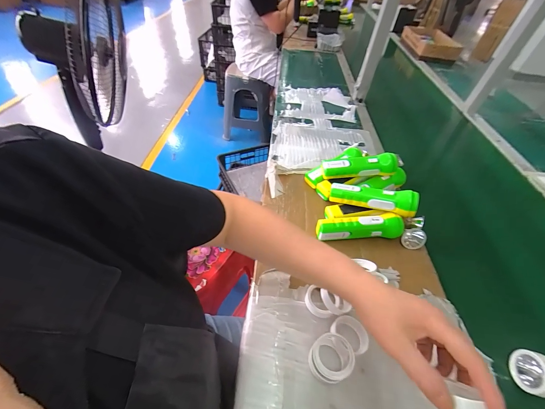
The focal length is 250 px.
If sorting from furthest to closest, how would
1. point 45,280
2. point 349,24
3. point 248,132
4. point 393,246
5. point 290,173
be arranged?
point 248,132, point 349,24, point 290,173, point 393,246, point 45,280

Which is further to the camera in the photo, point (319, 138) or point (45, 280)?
point (319, 138)

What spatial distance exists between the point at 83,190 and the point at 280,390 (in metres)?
0.323

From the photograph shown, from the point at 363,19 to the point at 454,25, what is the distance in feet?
1.705

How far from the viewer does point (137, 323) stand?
0.632ft

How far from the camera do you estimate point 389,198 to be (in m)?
0.467

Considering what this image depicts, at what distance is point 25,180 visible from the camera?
0.154 metres

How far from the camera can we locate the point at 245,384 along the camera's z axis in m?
0.325

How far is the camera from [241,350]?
1.164 ft

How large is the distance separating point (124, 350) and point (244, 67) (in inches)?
58.50

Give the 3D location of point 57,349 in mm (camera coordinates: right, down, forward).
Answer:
(-117, 79, 135)

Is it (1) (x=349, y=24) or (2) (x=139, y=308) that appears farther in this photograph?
(1) (x=349, y=24)

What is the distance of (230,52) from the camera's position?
1.542 meters

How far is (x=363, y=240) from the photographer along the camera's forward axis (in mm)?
494

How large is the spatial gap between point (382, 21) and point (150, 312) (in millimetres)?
869

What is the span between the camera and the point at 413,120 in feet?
4.846

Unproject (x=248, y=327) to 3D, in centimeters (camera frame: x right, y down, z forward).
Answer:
(-3.7, 18.5, 37.2)

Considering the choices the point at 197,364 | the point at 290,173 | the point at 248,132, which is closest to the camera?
the point at 197,364

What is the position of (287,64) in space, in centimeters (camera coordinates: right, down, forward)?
(6.3, -60.6, 106.6)

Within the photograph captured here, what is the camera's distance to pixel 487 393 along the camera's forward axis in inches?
8.19

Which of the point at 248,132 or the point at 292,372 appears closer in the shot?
the point at 292,372

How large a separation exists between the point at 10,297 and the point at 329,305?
35.4 centimetres

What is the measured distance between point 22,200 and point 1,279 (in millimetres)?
49
